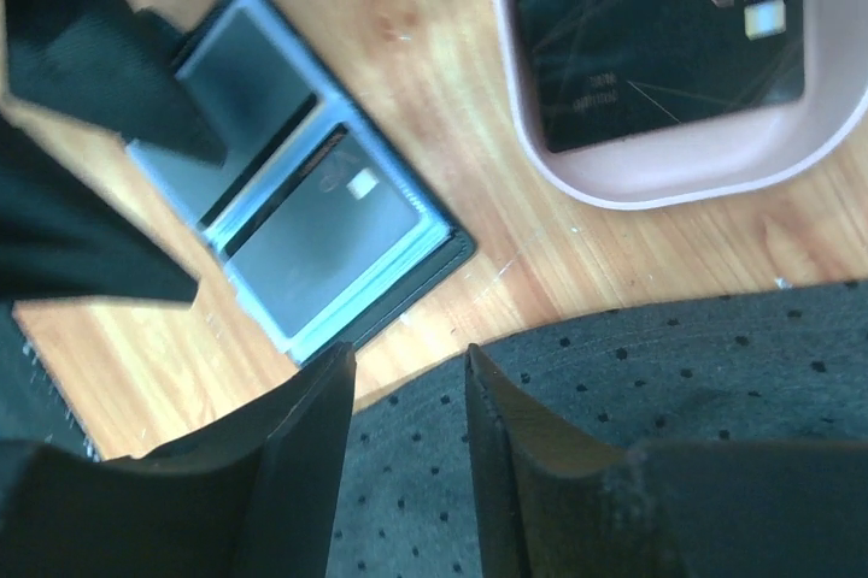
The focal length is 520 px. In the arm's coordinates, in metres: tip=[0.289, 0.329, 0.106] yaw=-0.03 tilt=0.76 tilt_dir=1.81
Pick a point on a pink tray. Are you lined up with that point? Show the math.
Pink tray: pixel (703, 170)
Going straight down, the gripper lands at: (459, 304)
Gap right in the picture ≈ 0.091 m
Gap up in the picture ≈ 0.056 m
Picture right, in the arm's axes = (cos(yaw), sin(yaw)) = (cos(-0.03), sin(-0.03)) = (1.000, -0.030)
Picture up, in the arm's axes = (-sin(yaw), cos(yaw)) = (0.030, 1.000)
Move = gap right * picture right + gap up * picture up = 0.091 * (1.000, -0.030) + 0.056 * (0.030, 1.000) = (0.093, 0.053) m
Target = tip + move = (0.289, 0.329) + (0.093, 0.053) = (0.382, 0.382) m
Length of the move = sqrt(0.093^2 + 0.053^2) = 0.107 m
Lined up (within 0.02 m)? 0.107 >= 0.02, so no
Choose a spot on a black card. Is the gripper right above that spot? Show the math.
Black card: pixel (655, 60)
Going straight down, the gripper lands at: (459, 304)
Gap right in the picture ≈ 0.071 m
Gap up in the picture ≈ 0.092 m
Picture right, in the arm's axes = (cos(yaw), sin(yaw)) = (cos(-0.03), sin(-0.03)) = (1.000, -0.030)
Picture up, in the arm's axes = (-sin(yaw), cos(yaw)) = (0.030, 1.000)
Move = gap right * picture right + gap up * picture up = 0.071 * (1.000, -0.030) + 0.092 * (0.030, 1.000) = (0.074, 0.090) m
Target = tip + move = (0.289, 0.329) + (0.074, 0.090) = (0.363, 0.419) m
Length of the move = sqrt(0.074^2 + 0.090^2) = 0.117 m
Lined up (within 0.02 m)? 0.117 >= 0.02, so no
